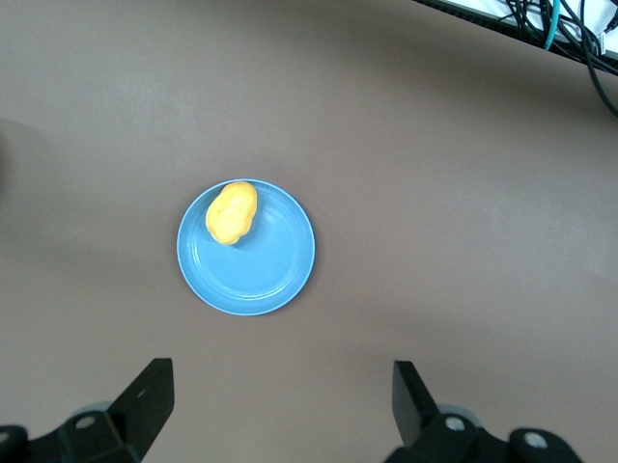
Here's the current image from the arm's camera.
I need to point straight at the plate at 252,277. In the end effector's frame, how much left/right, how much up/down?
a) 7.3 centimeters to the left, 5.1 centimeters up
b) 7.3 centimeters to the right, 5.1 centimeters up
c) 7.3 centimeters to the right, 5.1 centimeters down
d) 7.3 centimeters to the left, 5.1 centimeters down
d)

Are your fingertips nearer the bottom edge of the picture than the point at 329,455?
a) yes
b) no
b)

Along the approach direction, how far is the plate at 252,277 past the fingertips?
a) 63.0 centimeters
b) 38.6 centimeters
b)

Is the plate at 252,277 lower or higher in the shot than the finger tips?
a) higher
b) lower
a)

